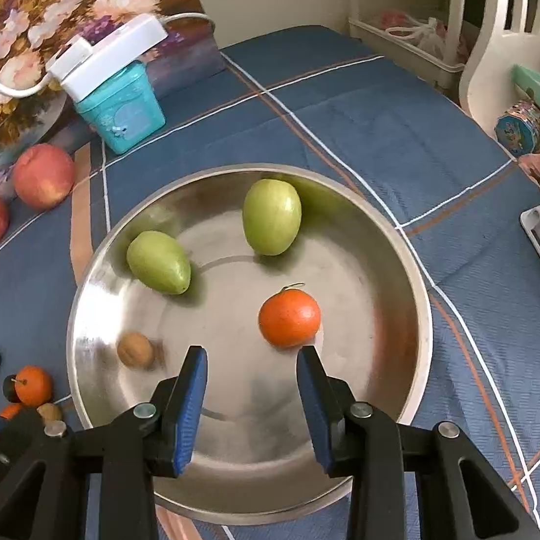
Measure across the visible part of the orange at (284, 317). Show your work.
Actual size: about 3.5 cm
Endpoints: (258, 325), (320, 308)
Size in the image = sqrt((320 - 258)^2 + (325 - 308)^2) = 64 px
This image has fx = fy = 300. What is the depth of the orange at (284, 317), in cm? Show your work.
Distance from the camera = focal length * actual size / size in the image = 300 * 3.5 / 64 = 16.4 cm
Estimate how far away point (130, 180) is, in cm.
25.9
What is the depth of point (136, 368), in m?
0.189
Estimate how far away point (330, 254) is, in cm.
19.3
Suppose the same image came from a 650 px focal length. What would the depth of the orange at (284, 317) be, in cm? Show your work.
Distance from the camera = focal length * actual size / size in the image = 650 * 3.5 / 64 = 35.5 cm
